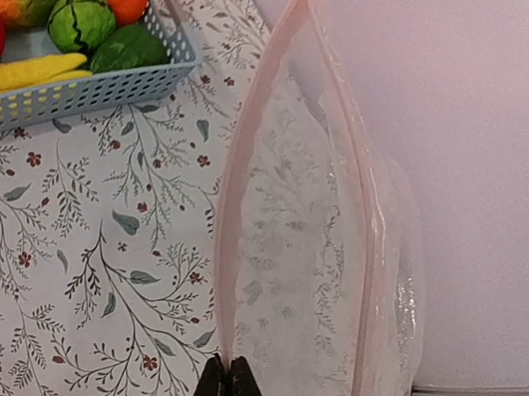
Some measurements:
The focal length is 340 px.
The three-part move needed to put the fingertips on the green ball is 148 millimetres left, 124 millimetres up and 296 millimetres forward.
